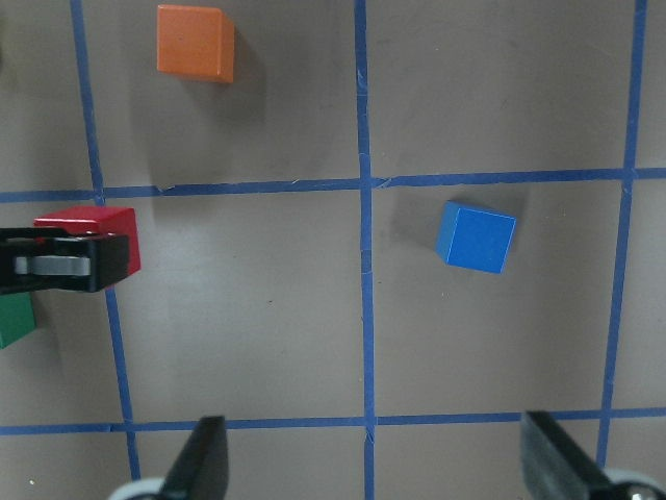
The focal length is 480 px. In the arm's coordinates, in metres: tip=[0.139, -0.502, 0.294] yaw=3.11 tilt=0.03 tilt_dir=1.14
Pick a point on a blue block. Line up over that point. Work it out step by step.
Blue block: at (475, 236)
Where the gripper would land: (352, 266)
Error right in the image ≈ 0.099 m
Error up in the image ≈ 0.032 m
Image right, in the arm's axes = (cos(yaw), sin(yaw)) = (cos(3.11), sin(3.11)) = (-1.000, 0.032)
Image up, in the arm's axes = (-sin(yaw), cos(yaw)) = (-0.032, -1.000)
Move = error right * image right + error up * image up = 0.099 * (-1.000, 0.032) + 0.032 * (-0.032, -1.000) = (-0.100, -0.029) m
New position = tip + move = (0.139, -0.502) + (-0.100, -0.029) = (0.039, -0.531) m
Length of the move = sqrt((-0.100)^2 + (-0.029)^2) = 0.104 m
Lined up to begin with (within 0.02 m)? 0.104 >= 0.02, so no
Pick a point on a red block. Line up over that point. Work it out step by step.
Red block: at (81, 221)
Where the gripper would land: (352, 266)
Error right in the image ≈ -0.177 m
Error up in the image ≈ 0.057 m
Image right, in the arm's axes = (cos(yaw), sin(yaw)) = (cos(3.11), sin(3.11)) = (-1.000, 0.032)
Image up, in the arm's axes = (-sin(yaw), cos(yaw)) = (-0.032, -1.000)
Move = error right * image right + error up * image up = -0.177 * (-1.000, 0.032) + 0.057 * (-0.032, -1.000) = (0.175, -0.063) m
New position = tip + move = (0.139, -0.502) + (0.175, -0.063) = (0.314, -0.565) m
Length of the move = sqrt(0.175^2 + (-0.063)^2) = 0.186 m
Lined up to begin with (within 0.02 m)? 0.186 >= 0.02, so no
